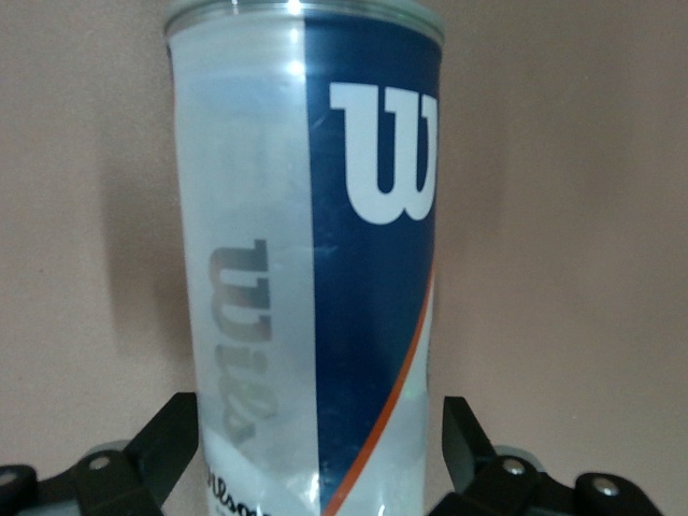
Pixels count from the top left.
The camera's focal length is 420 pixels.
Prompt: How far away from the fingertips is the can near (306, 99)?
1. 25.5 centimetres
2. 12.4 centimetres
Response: 2

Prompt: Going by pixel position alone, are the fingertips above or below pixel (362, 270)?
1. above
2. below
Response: 2

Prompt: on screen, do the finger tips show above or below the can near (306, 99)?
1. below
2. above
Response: 1

